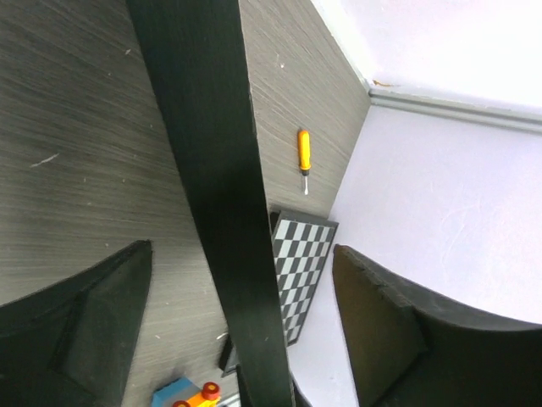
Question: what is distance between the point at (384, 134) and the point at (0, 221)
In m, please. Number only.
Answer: 0.798

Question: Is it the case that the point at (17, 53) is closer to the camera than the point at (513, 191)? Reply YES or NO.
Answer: YES

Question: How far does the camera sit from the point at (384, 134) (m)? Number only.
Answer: 0.885

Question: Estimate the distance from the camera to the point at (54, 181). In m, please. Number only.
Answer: 0.302

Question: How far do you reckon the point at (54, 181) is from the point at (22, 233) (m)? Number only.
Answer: 0.050

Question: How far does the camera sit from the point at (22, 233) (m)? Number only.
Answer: 0.289

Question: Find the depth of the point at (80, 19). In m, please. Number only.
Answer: 0.282

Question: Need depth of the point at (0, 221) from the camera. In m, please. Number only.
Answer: 0.272

